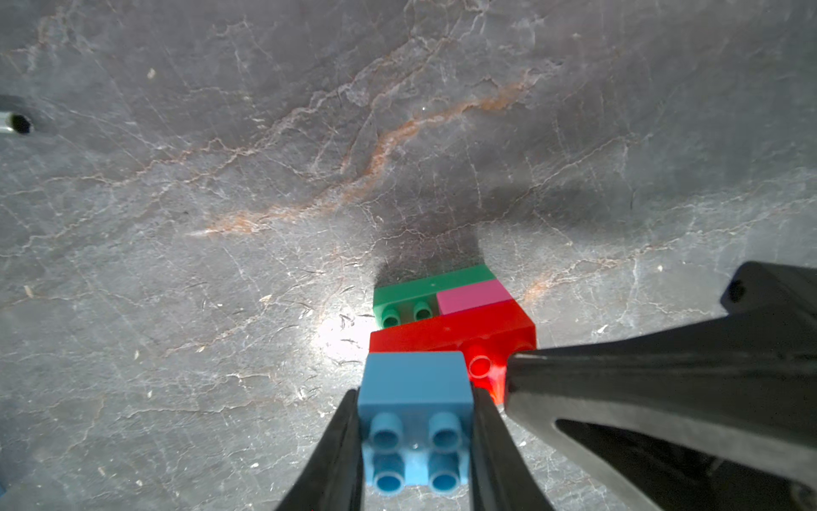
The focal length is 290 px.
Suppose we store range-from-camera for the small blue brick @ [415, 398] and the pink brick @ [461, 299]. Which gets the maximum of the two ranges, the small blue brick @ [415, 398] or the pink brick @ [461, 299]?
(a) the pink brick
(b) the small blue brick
a
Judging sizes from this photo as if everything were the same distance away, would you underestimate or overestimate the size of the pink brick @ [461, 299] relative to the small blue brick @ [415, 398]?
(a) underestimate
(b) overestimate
a
